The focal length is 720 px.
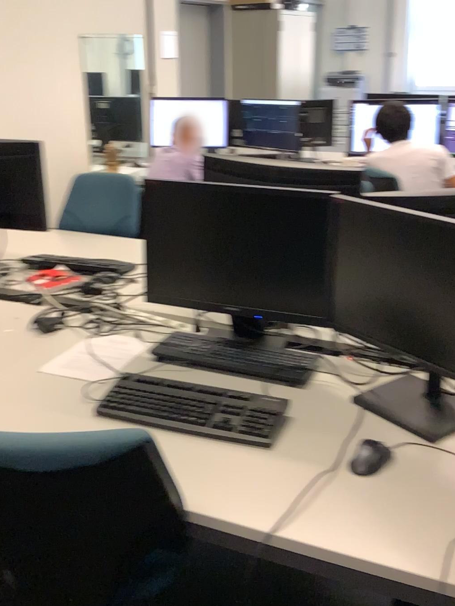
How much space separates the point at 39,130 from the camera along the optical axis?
4405 mm

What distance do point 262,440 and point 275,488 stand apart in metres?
0.17

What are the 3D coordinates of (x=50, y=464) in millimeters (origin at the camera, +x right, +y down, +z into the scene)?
(-286, 259, 1178)

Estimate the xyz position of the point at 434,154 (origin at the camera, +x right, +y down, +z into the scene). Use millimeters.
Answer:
(1176, -844, 4046)

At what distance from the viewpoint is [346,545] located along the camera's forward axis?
4.37 feet

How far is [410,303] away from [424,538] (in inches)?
22.7

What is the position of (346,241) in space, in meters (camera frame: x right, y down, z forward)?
(0.31, -0.16, 1.85)

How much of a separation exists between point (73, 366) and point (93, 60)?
3333 millimetres

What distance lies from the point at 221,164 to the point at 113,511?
135 centimetres

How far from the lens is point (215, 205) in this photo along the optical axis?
1.99 metres

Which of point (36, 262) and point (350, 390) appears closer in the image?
point (350, 390)

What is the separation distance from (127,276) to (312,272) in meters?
1.04

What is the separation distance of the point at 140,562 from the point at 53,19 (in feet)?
12.2

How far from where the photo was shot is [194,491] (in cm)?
147

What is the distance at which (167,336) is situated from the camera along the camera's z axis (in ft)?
7.21

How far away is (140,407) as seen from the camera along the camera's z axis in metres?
1.76

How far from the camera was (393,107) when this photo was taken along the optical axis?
455cm

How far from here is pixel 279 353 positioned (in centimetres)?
209

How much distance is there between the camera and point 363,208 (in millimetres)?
1791
